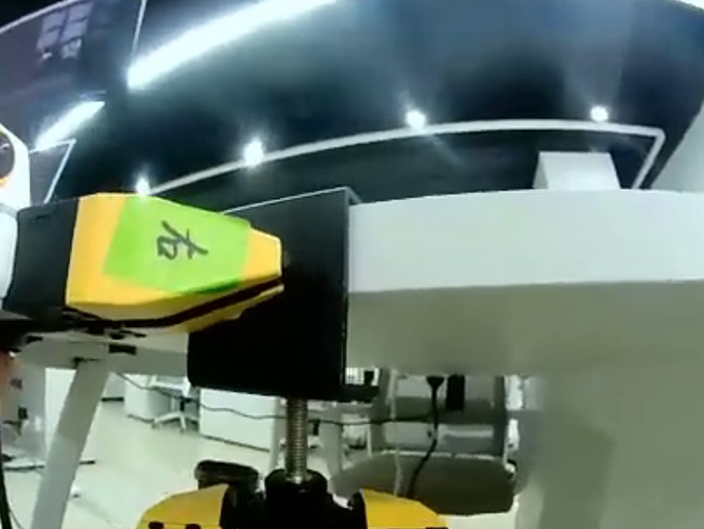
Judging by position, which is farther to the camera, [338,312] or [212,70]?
[212,70]

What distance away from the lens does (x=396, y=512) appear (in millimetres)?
81

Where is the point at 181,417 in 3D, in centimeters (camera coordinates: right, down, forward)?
(-176.2, 158.5, 331.8)

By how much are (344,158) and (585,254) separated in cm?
377.9

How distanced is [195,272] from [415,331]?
90 millimetres

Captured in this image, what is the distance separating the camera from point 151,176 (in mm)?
3894

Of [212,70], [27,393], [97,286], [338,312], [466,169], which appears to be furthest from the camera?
[466,169]

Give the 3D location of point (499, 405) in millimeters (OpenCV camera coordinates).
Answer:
(530, 467, 1149)

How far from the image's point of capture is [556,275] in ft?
0.26

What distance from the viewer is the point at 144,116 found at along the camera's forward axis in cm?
298.9

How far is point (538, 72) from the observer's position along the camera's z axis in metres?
2.53

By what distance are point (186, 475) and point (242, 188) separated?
10.525 ft

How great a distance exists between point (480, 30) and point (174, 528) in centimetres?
305.0

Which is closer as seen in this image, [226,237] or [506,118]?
[226,237]

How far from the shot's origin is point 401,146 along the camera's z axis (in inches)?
136.67

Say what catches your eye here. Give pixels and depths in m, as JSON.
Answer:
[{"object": "white desk", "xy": [596, 295], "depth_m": 0.083}, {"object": "desk leg", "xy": [62, 452], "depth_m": 0.414}, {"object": "black clamp fixture", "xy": [277, 309], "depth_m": 0.093}, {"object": "threaded screw", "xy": [293, 431], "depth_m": 0.103}, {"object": "black knob", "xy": [291, 508], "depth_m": 0.091}]

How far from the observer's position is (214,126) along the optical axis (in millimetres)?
3276

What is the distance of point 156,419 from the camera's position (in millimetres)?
3237
